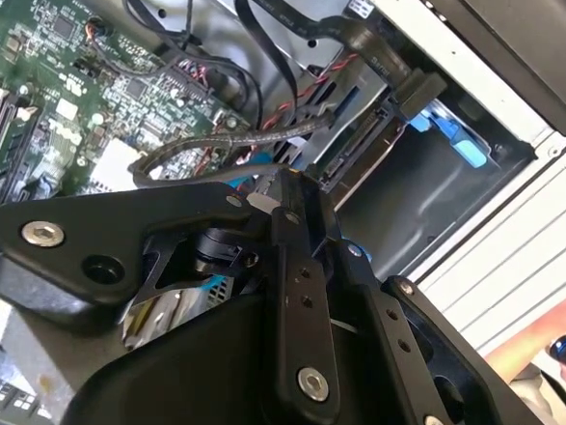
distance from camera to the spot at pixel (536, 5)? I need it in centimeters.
Roughly 12.9cm
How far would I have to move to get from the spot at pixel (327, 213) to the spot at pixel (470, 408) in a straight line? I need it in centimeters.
Roughly 7.6cm
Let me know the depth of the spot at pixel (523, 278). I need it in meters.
Roughly 0.388m
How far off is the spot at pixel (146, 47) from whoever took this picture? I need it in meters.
Roughly 0.276m
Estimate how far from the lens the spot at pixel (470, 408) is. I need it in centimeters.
Roughly 9.0cm
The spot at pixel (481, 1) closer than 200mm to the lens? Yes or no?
Yes
